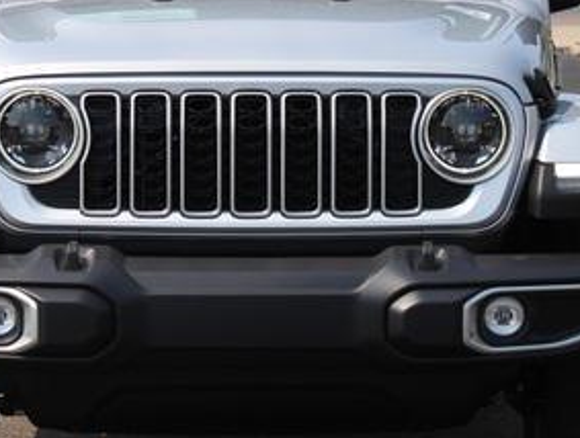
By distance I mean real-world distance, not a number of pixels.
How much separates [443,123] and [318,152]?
0.30 m

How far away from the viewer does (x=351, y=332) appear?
17.3 feet

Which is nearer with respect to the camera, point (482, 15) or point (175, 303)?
point (175, 303)

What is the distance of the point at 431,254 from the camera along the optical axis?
5400 millimetres

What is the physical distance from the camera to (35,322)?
17.4ft

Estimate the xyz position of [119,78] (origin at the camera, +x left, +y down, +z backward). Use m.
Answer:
(0.39, -0.32, -5.54)

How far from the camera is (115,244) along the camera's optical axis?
557 centimetres

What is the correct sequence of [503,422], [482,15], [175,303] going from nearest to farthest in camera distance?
[175,303], [482,15], [503,422]

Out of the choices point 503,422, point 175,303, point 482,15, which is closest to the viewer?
point 175,303

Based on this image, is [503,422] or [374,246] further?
[503,422]

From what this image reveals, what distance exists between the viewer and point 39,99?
5.58 m

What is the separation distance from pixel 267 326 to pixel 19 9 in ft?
5.12

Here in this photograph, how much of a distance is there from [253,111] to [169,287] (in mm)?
527

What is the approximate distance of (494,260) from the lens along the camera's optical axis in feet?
17.7

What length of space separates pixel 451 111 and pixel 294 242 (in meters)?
0.48

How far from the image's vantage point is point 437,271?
210 inches

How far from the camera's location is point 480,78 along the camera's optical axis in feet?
18.4

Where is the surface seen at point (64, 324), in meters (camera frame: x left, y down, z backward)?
(0.49, 0.23, -5.27)

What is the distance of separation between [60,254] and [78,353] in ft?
0.79

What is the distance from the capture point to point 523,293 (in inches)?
209

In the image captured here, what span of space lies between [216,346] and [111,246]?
1.40 feet

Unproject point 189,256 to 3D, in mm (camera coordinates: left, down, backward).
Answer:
(231, 87, -5556)
